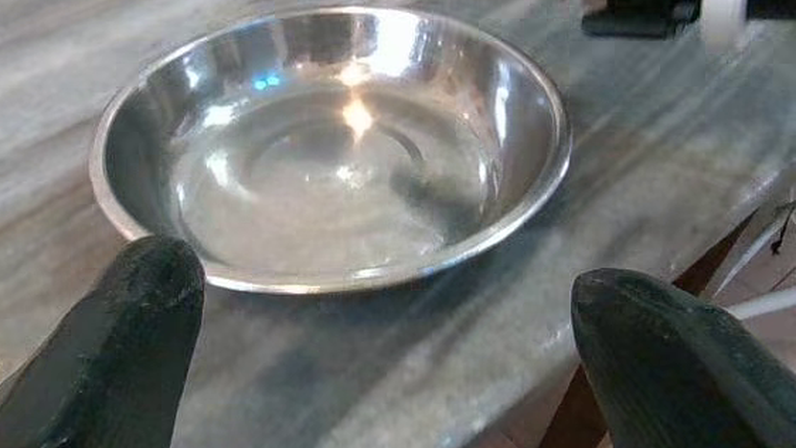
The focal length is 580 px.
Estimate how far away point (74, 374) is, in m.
0.06
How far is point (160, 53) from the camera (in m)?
0.28
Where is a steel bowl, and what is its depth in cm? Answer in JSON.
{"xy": [329, 149], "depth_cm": 21.9}
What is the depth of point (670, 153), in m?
0.21
